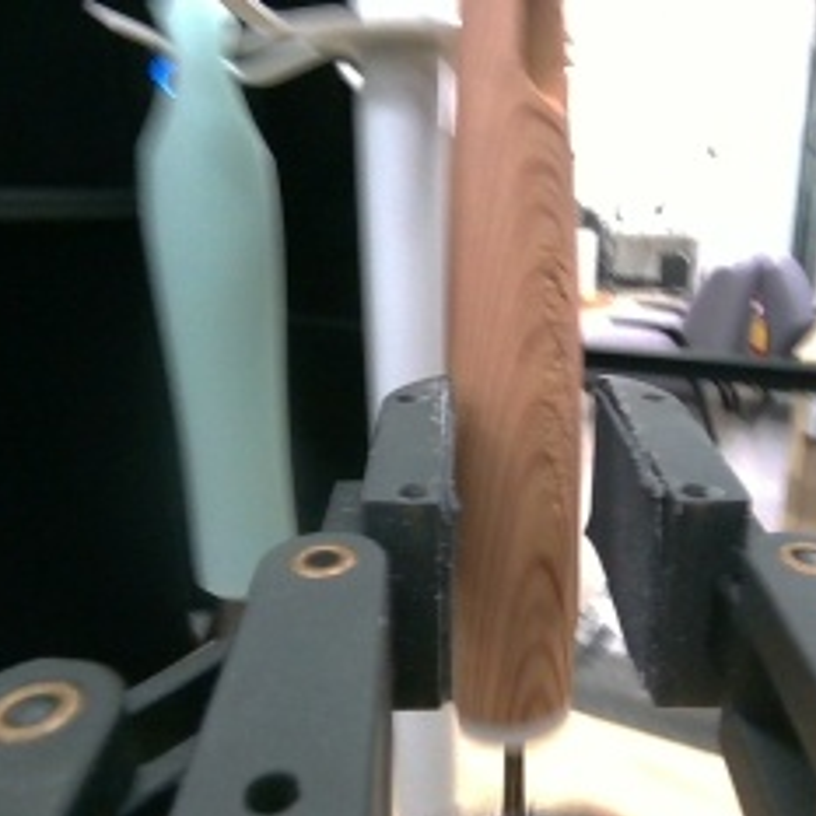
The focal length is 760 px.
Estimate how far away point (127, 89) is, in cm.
121.4
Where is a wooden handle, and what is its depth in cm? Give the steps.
Pixel: (513, 351)
Edge pixels: (450, 369), (583, 369)
Span in the image = 583 - 450 = 133 px
Real span ≈ 1.8 cm
Distance = focal length × real span / span in the image = 760 × 1.8 / 133 = 10.3 cm
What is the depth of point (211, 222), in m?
0.148
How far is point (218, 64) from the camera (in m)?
0.144
